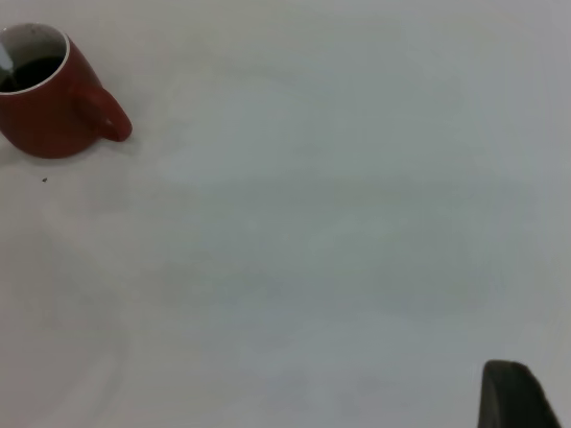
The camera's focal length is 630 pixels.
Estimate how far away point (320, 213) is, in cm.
54.9
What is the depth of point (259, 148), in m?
0.584
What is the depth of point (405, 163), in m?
0.574
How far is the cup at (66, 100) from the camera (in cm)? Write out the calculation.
Real size ≈ 11.0 cm
Edge pixels: (66, 34), (66, 157)
Size in the image = 157 − 34 = 123 px
Depth = focal length × real size / size in the image = 630 × 11.0 / 123 = 56.3 cm
